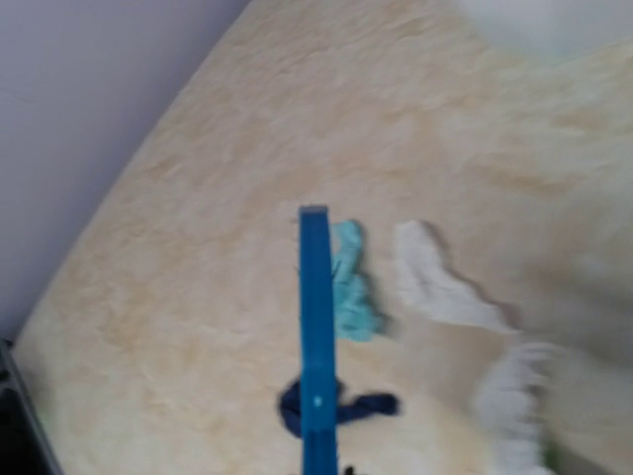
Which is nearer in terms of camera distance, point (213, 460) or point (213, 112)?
point (213, 460)

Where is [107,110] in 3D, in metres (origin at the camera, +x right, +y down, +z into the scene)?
(-0.271, -0.169, 0.632)

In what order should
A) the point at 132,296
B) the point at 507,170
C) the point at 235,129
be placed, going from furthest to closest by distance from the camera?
the point at 235,129
the point at 132,296
the point at 507,170

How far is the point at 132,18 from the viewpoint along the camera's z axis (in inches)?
24.43

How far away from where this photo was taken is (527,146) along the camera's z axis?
0.998 feet

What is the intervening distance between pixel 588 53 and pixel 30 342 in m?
0.65

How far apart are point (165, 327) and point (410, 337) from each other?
0.23 meters

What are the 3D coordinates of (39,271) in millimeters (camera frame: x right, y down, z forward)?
(-361, 45, 619)

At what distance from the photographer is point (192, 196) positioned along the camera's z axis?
0.50m

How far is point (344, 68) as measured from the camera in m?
0.46

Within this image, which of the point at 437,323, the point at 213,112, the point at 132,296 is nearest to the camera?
the point at 437,323

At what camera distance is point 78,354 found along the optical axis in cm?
48.2

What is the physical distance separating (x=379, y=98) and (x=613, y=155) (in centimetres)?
20.0

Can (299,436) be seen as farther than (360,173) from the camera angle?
No

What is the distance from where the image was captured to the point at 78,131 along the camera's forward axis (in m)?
0.61

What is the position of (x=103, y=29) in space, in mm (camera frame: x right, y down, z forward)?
(-271, -271, 599)

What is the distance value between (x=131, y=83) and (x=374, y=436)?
0.57 meters

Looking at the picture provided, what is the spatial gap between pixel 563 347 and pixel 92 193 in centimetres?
59.9

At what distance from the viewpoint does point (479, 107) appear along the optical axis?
1.127 feet

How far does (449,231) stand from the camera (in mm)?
307

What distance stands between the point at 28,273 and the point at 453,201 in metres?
0.55

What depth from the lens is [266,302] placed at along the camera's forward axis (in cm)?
36.7
